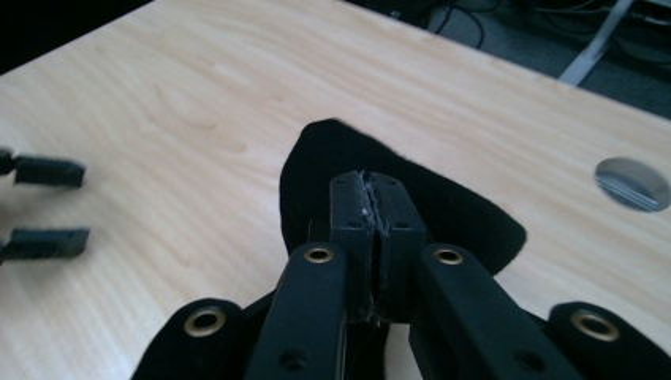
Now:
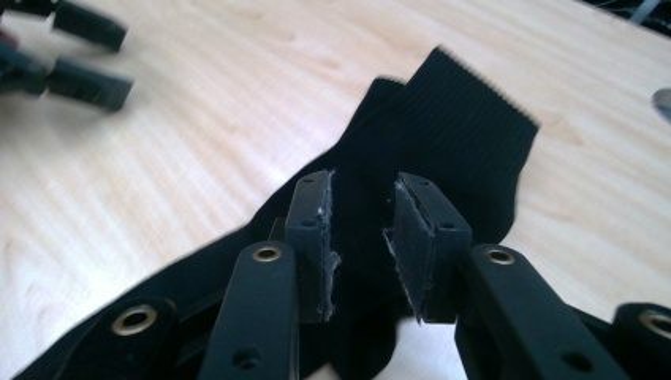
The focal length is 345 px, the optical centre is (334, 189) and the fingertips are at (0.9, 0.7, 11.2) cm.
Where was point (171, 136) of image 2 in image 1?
[130, 277]
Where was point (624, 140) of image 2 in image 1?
[568, 225]
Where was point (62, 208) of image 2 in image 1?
[26, 373]
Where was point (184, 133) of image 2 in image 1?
[142, 272]
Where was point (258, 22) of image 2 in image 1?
[212, 134]
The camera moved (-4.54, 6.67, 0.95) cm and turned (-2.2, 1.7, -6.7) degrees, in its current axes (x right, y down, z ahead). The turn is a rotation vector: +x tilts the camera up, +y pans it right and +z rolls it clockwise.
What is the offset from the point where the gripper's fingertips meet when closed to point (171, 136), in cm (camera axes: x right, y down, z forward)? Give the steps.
In image 1: (130, 277)
Lens distortion: small
Without the rotation = (130, 277) rotated by (2.2, -1.7, 6.7) degrees = (109, 239)
Parallax in y = 239 - 136 = 103 px
Pixels from centre = 239 - 189 = 50 px
Depth = (focal length × move down - pixels from centre × move ahead) / parallax = (345 × 6.67 - 50 × 0.95) / 103 = (2301.15 - 47.5) / 103 = 2253.65 / 103 = 21.9 cm
Right of the camera = (x - centre x) × depth / focal length = (171 - 334) × 21.9 / 345 = -10.3 cm
Down from the camera = (y - centre y) × depth / focal length = (136 - 189) × 21.9 / 345 = -3.4 cm
From the fingertips = (right, down, depth) - fingertips = (-10.3, -3.4, 21.9) - (0.9, 0.7, 11.2) = (-11.2, -4.1, 10.7) cm
Between the fingers? no
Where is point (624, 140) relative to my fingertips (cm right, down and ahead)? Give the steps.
In image 1: (568, 225)
Lens distortion: small
Without the rotation = (568, 225) rotated by (2.2, -1.7, 6.7) degrees = (547, 237)
Parallax in y = 237 - 140 = 97 px
Pixels from centre = 237 - 189 = 48 px
Depth = (focal length × move down - pixels from centre × move ahead) / parallax = (345 × 6.67 - 48 × 0.95) / 97 = (2301.15 - 45.6) / 97 = 2255.55 / 97 = 23.3 cm
Right of the camera ≈ 19.8 cm
Down from the camera ≈ -3.4 cm
From the fingertips = (right, down, depth) - fingertips = (19.8, -3.4, 23.3) - (0.9, 0.7, 11.2) = (18.9, -4.1, 12.1) cm
Between the fingers? no
